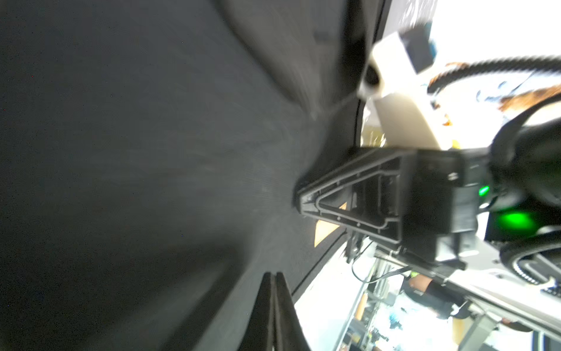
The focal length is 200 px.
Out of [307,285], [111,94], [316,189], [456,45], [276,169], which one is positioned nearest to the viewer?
[111,94]

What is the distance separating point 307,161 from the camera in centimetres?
14.3

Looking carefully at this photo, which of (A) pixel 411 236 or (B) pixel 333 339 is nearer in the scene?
(A) pixel 411 236

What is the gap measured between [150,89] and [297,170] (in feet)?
0.315

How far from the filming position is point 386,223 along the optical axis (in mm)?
141

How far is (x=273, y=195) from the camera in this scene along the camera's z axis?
0.118m

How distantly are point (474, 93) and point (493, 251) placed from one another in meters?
0.481

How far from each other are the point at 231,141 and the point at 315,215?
0.283 ft

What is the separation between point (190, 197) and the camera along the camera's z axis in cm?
7.5

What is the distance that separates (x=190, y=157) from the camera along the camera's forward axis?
6.9cm

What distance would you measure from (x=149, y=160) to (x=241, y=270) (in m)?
0.085

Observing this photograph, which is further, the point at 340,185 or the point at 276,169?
the point at 340,185

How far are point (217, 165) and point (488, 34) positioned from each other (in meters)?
0.677

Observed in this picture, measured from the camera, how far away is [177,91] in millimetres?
60

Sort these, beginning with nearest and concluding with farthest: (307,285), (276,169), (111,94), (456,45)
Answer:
(111,94) → (276,169) → (307,285) → (456,45)

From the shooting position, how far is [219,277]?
0.106 metres

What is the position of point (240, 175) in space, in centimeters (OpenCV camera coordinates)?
(-1.8, 0.0, 8.8)

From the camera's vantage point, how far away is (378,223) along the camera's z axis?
14.3 cm

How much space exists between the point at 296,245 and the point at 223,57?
0.141 m

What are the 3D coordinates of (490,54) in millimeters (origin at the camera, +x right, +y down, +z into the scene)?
(474, -255, 455)

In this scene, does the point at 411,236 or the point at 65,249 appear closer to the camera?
the point at 65,249

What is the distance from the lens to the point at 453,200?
121 mm

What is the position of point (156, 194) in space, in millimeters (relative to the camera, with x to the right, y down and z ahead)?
(-41, 6, 65)
